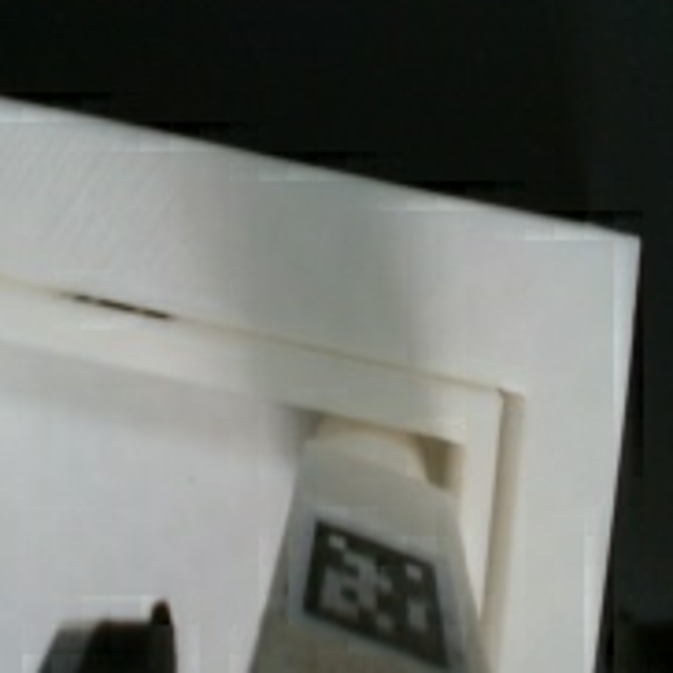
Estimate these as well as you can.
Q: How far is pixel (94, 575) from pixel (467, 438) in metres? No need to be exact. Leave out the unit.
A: 0.10
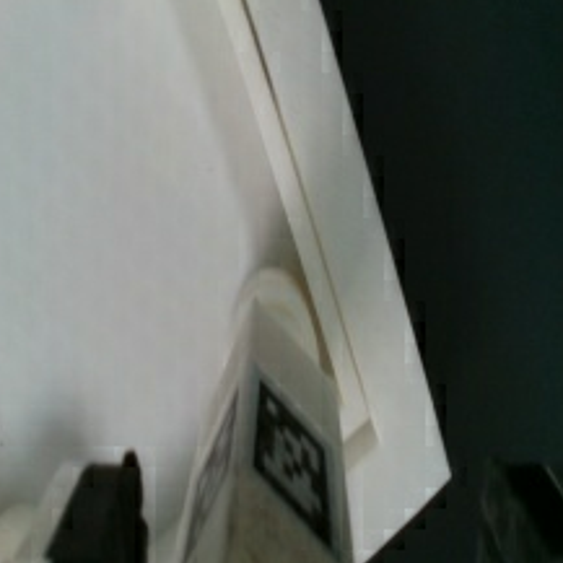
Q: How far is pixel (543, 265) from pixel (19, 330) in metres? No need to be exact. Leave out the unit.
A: 0.21
